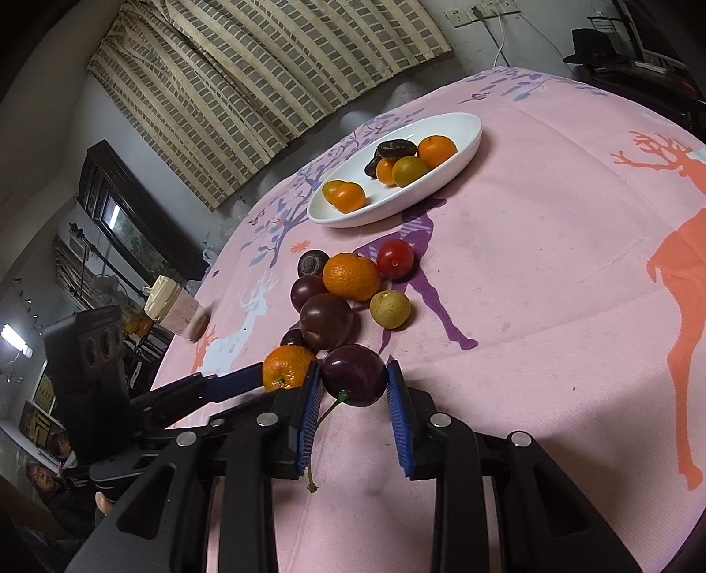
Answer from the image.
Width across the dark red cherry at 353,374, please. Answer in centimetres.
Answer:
It's about 3.0cm across.
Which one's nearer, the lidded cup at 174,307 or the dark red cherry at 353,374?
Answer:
It's the dark red cherry.
